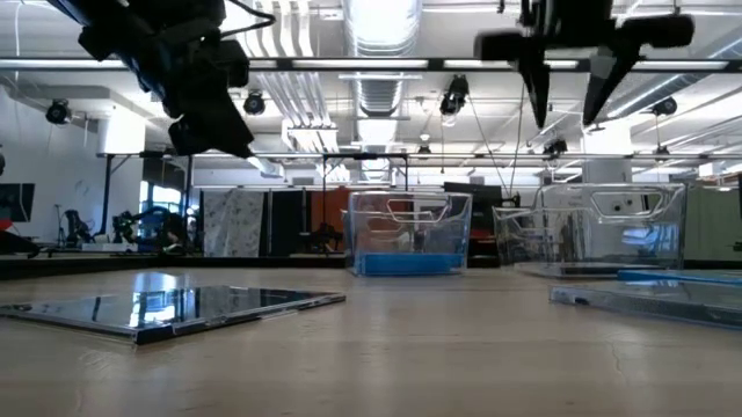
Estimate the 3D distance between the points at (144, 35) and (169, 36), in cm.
10.1
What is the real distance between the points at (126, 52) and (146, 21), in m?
0.042
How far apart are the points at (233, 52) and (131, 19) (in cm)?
10.5
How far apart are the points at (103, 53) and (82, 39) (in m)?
0.028
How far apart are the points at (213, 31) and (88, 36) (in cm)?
16.5
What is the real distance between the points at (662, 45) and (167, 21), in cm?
50.3
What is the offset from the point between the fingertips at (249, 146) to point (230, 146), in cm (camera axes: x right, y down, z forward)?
-2.4, -0.1, 0.7
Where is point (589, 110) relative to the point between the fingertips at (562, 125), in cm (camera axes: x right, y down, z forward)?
1.9, -1.2, -1.7
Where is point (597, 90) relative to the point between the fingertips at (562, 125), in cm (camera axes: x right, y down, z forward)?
1.9, -2.8, -3.1
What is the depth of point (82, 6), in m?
0.403
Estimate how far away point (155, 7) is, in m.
0.419
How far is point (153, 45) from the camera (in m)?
0.399
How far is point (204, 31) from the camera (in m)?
0.346
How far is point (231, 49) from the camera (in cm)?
43.7
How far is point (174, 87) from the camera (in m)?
0.399
